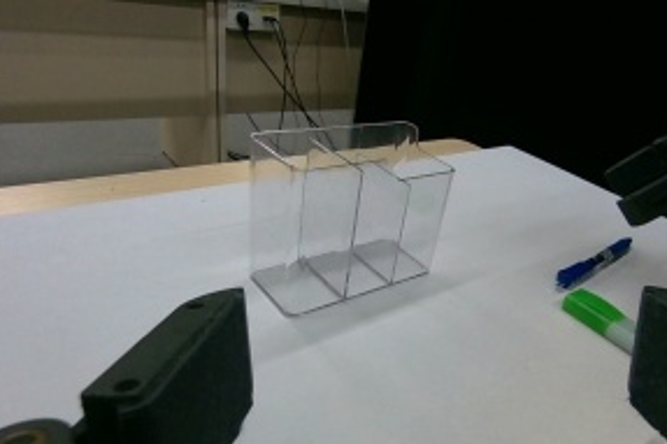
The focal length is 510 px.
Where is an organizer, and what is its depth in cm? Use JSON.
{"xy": [349, 184], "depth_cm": 29.3}
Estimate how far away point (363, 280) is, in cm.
34.8
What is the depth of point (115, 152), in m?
2.04
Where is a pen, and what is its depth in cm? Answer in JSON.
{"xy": [575, 273], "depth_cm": 41.4}
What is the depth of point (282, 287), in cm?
31.6
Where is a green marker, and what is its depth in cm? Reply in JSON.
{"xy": [584, 305], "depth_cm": 37.0}
